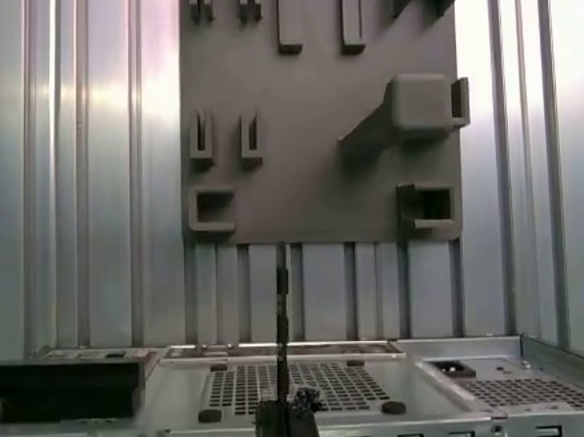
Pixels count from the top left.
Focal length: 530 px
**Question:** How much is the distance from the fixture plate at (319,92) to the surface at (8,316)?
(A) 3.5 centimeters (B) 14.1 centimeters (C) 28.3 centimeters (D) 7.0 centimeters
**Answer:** C

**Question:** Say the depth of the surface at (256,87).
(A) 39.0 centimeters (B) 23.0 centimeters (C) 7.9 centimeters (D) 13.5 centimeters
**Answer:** A

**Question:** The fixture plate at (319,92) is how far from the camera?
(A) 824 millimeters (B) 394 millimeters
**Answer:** B

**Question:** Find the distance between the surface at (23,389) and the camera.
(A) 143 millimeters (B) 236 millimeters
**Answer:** B

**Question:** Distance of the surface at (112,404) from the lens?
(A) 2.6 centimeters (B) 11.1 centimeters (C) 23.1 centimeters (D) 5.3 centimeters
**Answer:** C

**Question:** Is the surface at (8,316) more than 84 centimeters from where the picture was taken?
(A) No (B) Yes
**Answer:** A

